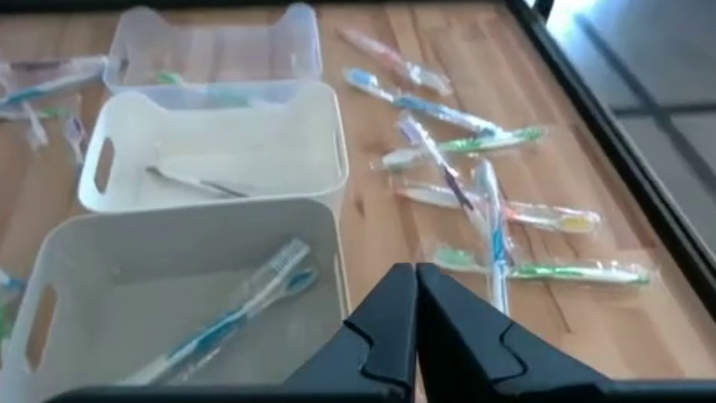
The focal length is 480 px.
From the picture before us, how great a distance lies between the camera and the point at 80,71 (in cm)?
55.8

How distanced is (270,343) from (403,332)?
0.999 ft

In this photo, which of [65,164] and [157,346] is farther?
[65,164]

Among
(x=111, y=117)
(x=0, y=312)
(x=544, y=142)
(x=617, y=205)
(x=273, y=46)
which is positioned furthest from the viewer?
(x=273, y=46)

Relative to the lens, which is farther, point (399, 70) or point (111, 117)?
point (399, 70)

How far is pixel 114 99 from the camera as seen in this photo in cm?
42.0

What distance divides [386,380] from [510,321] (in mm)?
27

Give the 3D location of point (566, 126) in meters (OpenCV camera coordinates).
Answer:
(0.237, -0.086, 0.537)

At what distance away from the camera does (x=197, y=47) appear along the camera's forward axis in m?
0.58

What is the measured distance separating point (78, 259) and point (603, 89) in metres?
2.13

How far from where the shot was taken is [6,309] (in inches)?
14.39

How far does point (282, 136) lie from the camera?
48.1 cm

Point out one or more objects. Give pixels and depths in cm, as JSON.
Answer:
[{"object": "grey tray", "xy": [56, 312], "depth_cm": 32.1}]

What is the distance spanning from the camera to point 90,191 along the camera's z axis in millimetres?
361

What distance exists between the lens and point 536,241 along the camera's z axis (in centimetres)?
43.2

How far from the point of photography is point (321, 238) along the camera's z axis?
14.44 inches

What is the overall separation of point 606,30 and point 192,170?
245.3 cm

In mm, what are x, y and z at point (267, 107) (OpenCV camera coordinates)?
(-84, -89, 456)
